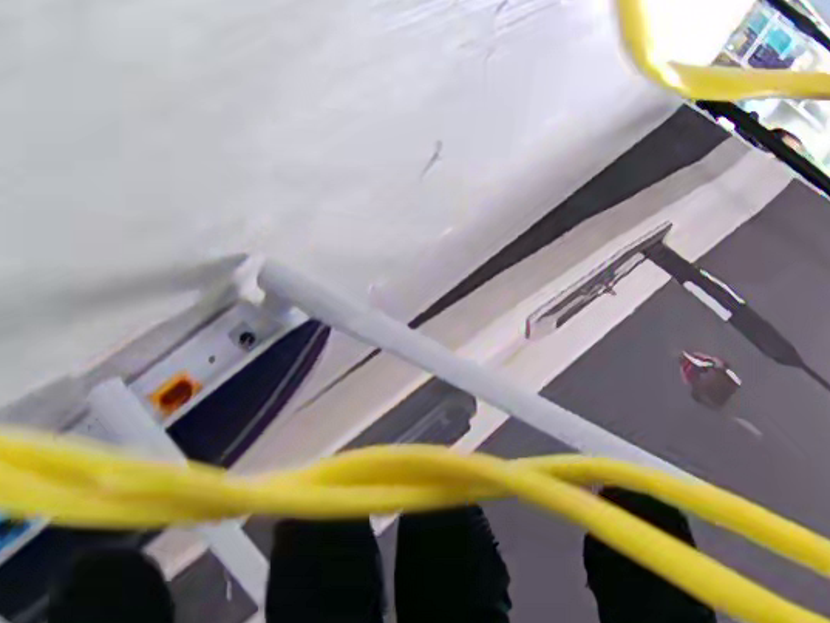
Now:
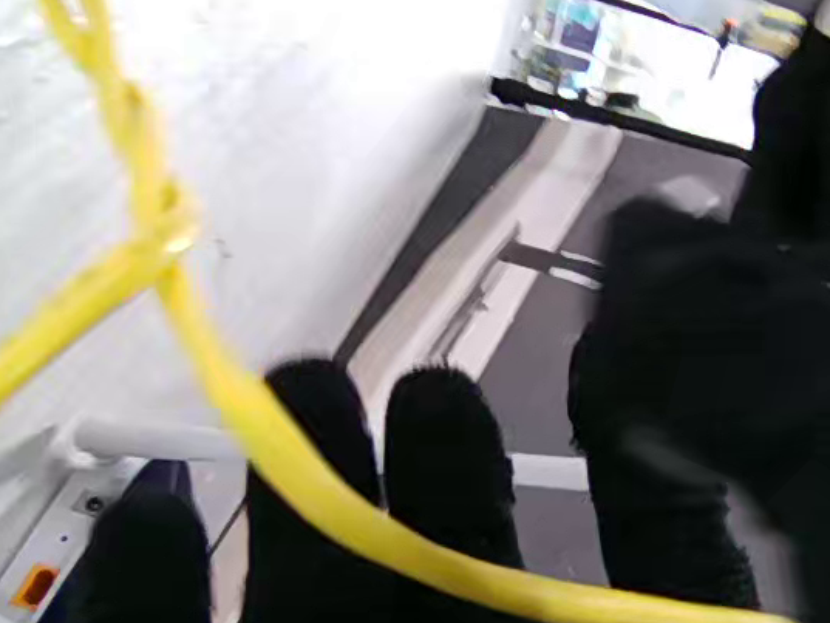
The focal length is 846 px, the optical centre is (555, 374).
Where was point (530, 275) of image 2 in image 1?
[663, 278]
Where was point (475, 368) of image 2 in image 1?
[582, 344]
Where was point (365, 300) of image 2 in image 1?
[510, 241]
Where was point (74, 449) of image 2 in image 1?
[253, 282]
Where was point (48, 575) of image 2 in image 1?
[188, 387]
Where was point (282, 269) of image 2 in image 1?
[468, 187]
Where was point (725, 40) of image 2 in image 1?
out of view
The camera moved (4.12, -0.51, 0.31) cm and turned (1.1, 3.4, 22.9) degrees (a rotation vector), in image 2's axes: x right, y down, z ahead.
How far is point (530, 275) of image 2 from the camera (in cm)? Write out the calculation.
Match in image 1: (663, 278)
Lens distortion: small
Corrected for the turn = (663, 278) rotated by (-1.1, -3.4, -22.9) degrees = (571, 270)
Parallax in x = 571 − 530 = 41 px
Pixels from centre = 571 − 555 = 16 px
Depth = (focal length × move right − pixels from centre × move ahead) / parallax = (846 × 4.12 − 16 × 0.31) / 41 = (3485.52 − 4.96) / 41 = 3480.56 / 41 = 84.9 cm
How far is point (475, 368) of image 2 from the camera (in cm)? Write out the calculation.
Match in image 1: (582, 344)
Lens distortion: small
Corrected for the turn = (582, 344) rotated by (-1.1, -3.4, -22.9) degrees = (523, 362)
Parallax in x = 523 − 475 = 48 px
Pixels from centre = 523 − 555 = -32 px
Depth = (focal length × move right − pixels from centre × move ahead) / parallax = (846 × 4.12 − (-32) × 0.31) / 48 = (3485.52 − (-9.92)) / 48 = 3495.44 / 48 = 72.8 cm
